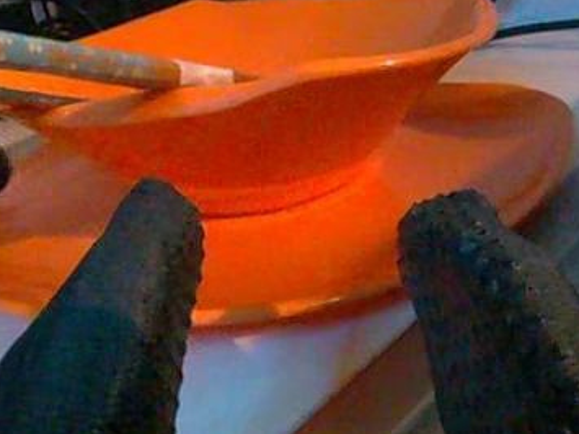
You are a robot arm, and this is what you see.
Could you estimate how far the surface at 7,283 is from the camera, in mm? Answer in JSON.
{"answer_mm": 201}
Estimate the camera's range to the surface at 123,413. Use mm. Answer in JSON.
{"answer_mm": 62}
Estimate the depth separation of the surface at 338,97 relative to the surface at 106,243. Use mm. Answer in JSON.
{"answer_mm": 84}
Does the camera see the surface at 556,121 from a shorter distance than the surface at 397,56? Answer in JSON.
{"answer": false}
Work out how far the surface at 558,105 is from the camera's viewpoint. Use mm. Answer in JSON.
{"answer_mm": 238}
